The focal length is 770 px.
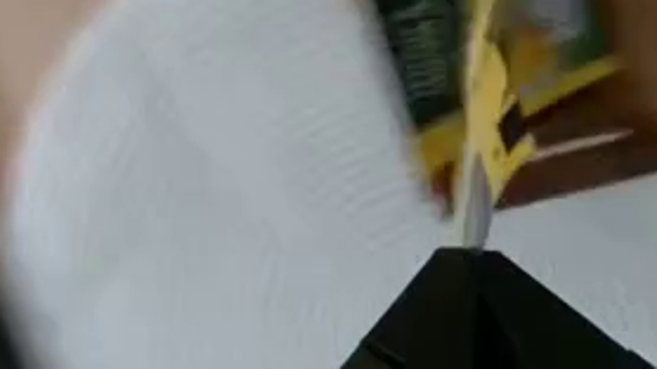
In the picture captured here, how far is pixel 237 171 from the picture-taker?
11.18 inches

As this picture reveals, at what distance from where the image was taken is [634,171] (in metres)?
0.195

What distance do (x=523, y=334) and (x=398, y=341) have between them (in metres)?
0.013

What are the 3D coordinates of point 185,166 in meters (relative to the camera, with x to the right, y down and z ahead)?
(-0.051, -0.007, 0.287)

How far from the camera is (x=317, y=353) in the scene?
317 millimetres

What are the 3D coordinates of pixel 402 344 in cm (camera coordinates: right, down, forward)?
(0.7, 1.6, 7.5)

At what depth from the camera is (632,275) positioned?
0.278m

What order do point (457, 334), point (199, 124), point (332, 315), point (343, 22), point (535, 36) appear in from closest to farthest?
point (457, 334) < point (535, 36) < point (343, 22) < point (199, 124) < point (332, 315)

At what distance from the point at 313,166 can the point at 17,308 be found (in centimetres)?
14.3

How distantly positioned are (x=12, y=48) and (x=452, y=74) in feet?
0.537

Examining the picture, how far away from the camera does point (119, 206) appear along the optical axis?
0.298 metres

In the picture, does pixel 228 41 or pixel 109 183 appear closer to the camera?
pixel 228 41

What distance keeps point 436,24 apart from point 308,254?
0.125 metres

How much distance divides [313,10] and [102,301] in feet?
0.494

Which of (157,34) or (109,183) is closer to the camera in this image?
(157,34)

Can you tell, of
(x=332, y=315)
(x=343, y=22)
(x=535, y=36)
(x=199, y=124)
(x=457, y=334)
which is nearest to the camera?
(x=457, y=334)

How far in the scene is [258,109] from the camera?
0.891 ft

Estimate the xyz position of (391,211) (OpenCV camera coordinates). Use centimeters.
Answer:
(2.4, 1.0, 28.1)

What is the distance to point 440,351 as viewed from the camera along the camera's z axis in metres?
0.073

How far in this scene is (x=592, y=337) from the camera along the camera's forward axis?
0.076m

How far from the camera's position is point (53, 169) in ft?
0.969

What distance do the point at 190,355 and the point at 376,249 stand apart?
9.6 centimetres

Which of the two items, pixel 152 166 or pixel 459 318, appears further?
pixel 152 166
